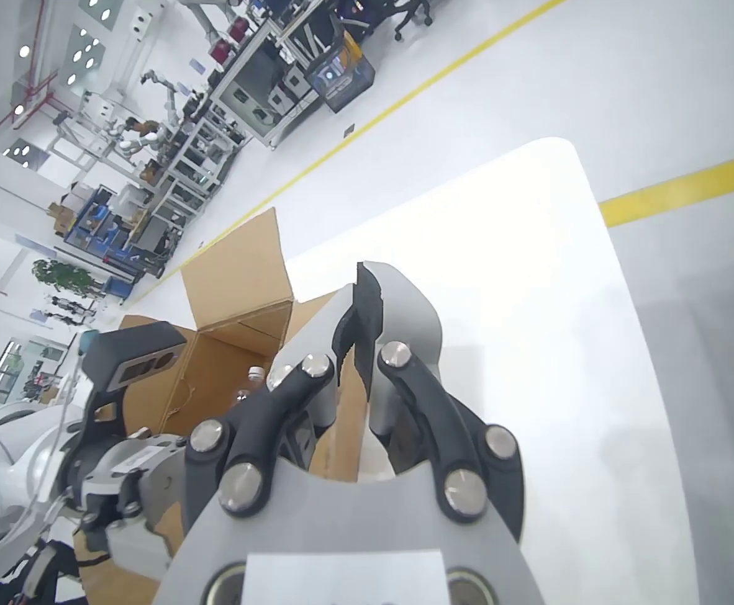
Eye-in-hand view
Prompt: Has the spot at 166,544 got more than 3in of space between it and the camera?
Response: Yep

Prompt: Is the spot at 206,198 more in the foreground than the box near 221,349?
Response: Nope

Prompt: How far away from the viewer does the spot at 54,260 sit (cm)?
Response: 472.2cm

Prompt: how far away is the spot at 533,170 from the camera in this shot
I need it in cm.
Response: 39.9cm

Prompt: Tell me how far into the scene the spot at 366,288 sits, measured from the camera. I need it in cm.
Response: 11.0cm

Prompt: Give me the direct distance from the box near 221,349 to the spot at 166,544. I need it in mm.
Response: 456mm

